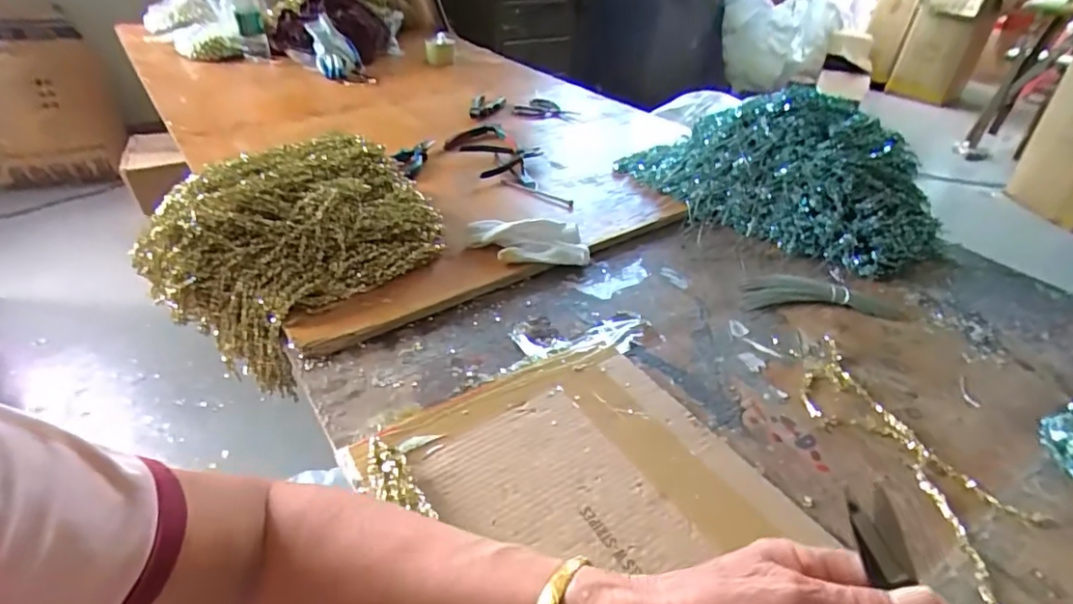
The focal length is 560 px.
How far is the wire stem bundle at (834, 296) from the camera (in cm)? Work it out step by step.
Edge pixels: (742, 298), (900, 308)
Real span ≈ 20.0 cm
Span in pixels = √((900 − 742)² + (308 − 298)²) = 158 px
Depth = focal length × real span ÷ span in pixels = 560 × 20.0 ÷ 158 = 70.9 cm
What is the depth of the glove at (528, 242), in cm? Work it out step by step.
Edge pixels: (468, 241), (588, 245)
Real span ≈ 15.9 cm
Span in pixels = √((588 − 468)² + (245 − 241)²) = 120 px
Depth = focal length × real span ÷ span in pixels = 560 × 15.9 ÷ 120 = 74.2 cm
